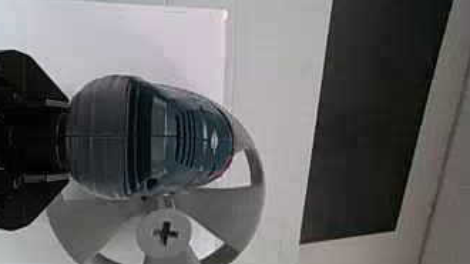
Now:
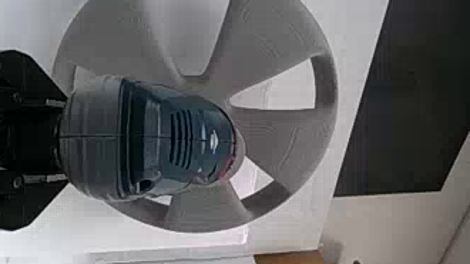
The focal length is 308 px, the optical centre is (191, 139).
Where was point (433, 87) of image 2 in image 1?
[371, 140]
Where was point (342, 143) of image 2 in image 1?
[300, 194]
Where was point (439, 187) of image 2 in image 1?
[393, 227]
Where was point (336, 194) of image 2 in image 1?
[302, 242]
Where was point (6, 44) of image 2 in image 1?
hidden
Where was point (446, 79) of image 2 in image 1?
[380, 132]
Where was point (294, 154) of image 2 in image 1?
[236, 222]
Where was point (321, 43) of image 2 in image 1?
[245, 142]
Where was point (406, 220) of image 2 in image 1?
[369, 261]
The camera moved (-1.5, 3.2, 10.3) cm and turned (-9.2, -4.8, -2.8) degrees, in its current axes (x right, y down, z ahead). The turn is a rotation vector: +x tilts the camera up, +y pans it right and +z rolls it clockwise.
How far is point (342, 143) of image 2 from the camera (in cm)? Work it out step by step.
Match in image 1: (300, 194)
Lens distortion: small
Without the rotation = (300, 194) rotated by (9.2, 4.8, 2.8) degrees = (326, 151)
Disparity in x = 326 − 342 = -16 px
Pixels from centre = 326 − 191 = 135 px
Depth = (focal length × move right − pixels from centre × move ahead) / disparity = (308 × (-1.5) − 135 × 10.3) / (-16) = (-462 − 1390.5) / (-16) = -1852.5 / (-16) = 115.8 cm
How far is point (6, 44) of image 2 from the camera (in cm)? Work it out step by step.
Match in image 1: hidden, so can't triangulate
Depth ≈ 33.3 cm
